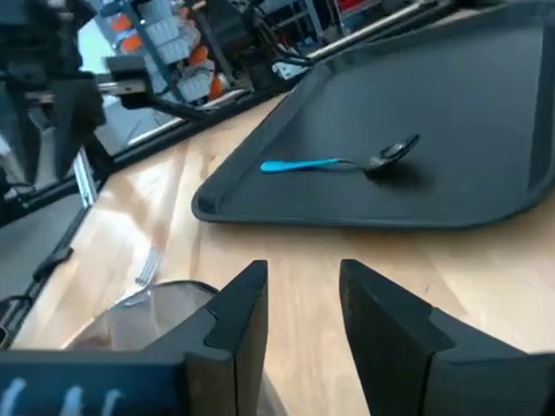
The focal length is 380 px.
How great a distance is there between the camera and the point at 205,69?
8.763 ft

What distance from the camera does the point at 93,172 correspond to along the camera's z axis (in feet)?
2.318

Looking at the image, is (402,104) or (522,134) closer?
(522,134)

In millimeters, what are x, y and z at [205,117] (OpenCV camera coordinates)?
(-137, -171, 705)

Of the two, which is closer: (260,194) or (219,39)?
(260,194)

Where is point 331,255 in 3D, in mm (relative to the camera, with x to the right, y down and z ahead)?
(43, 39, 305)

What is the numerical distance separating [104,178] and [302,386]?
25.11 inches

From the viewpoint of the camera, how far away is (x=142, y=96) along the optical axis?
34.7 centimetres

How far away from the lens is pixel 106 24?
2.302 metres

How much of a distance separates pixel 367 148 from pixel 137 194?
36.9cm

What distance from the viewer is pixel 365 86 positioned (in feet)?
1.807

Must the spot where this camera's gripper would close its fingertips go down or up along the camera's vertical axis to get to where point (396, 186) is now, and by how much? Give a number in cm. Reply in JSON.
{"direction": "up", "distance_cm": 3.8}

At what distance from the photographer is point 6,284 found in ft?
1.708

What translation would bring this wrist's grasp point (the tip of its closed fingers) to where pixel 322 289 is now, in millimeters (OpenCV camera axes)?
(26, 42, 171)

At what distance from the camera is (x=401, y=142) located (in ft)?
1.176

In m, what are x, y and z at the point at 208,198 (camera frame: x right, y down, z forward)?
(-0.084, -0.012, 0.454)

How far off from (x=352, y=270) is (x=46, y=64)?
1.065 feet

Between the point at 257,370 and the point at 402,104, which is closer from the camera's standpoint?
the point at 257,370

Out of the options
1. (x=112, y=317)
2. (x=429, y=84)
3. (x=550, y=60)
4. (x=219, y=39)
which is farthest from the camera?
(x=219, y=39)

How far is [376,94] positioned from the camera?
1.686ft

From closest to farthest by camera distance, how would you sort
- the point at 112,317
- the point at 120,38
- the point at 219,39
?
the point at 112,317, the point at 219,39, the point at 120,38

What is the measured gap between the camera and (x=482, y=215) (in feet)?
0.829

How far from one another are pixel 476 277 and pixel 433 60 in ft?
1.288

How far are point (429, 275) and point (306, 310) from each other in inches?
3.42

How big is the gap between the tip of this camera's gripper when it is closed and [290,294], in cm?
18.7

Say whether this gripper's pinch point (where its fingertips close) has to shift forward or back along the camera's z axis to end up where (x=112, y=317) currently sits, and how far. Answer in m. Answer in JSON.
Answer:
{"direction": "forward", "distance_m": 0.059}
